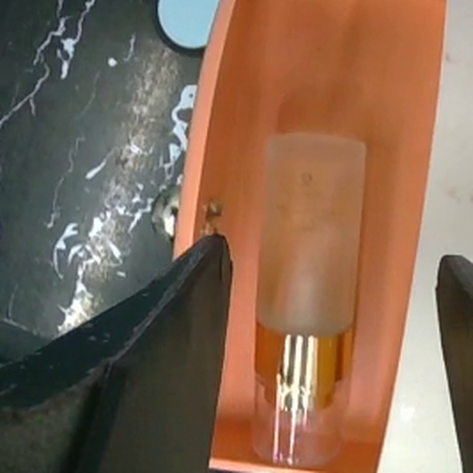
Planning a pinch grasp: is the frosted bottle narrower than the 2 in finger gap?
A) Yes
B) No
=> A)
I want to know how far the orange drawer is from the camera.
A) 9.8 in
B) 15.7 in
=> A)
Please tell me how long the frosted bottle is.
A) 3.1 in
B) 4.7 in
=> B)
